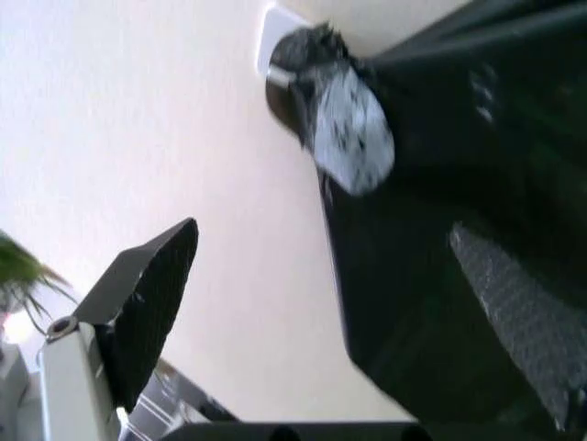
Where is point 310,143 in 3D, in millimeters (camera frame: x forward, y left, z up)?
(225, -14, 44)

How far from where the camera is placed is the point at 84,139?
0.414 meters

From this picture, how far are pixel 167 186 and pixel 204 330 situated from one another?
22.4 centimetres

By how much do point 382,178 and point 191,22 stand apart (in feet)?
0.689

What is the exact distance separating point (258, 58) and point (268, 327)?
11.58 inches

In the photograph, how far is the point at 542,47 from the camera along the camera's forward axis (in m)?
0.148

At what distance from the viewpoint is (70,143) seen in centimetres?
43.2

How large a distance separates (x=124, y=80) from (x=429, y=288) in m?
0.363

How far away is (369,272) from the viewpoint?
259 mm

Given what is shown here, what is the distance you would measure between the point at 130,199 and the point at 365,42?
372 mm

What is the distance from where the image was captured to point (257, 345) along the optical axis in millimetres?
487

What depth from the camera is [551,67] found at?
0.493 feet

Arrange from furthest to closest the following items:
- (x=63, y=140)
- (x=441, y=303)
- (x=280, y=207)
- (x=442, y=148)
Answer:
(x=63, y=140) → (x=280, y=207) → (x=441, y=303) → (x=442, y=148)

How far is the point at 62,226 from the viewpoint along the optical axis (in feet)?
1.786

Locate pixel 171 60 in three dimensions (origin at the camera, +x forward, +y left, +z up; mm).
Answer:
(307, 125, 125)

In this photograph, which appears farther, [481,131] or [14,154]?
[14,154]

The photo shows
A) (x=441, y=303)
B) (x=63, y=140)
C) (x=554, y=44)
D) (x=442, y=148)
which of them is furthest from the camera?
(x=63, y=140)

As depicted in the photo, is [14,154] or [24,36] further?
[14,154]

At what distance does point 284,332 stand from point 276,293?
2.35 inches

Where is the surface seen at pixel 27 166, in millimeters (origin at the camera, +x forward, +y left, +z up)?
(495, 445, 69)

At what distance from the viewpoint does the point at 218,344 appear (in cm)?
53.4

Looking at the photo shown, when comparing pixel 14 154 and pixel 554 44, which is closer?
pixel 554 44

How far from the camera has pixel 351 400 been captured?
0.451 metres
